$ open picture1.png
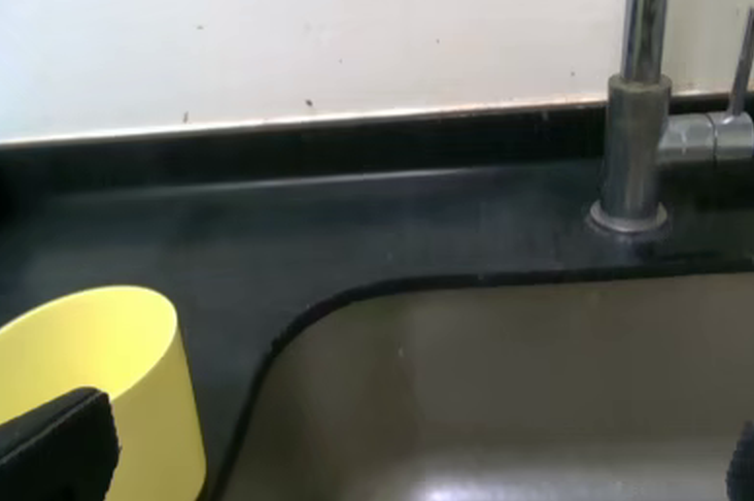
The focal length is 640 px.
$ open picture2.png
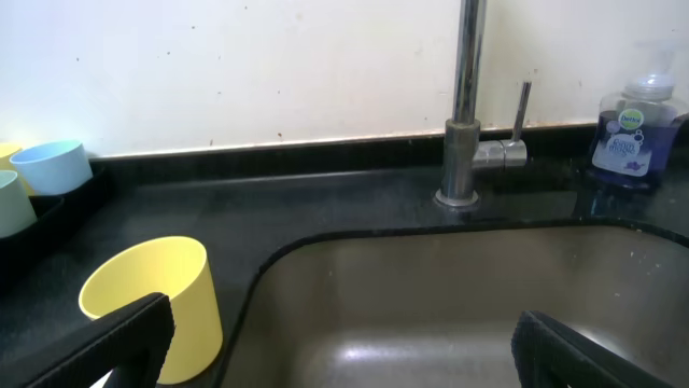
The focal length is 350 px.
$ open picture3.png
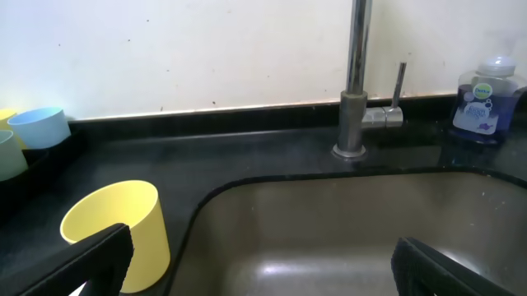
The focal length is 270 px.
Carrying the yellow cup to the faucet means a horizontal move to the right in the frame.
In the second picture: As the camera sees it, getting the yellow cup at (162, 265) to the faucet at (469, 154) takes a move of 274 mm to the right, 98 mm up and 122 mm forward.
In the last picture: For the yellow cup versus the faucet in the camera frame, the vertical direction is down.
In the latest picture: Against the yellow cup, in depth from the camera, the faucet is farther.
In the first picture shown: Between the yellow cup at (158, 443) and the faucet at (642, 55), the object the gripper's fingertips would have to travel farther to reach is the faucet.
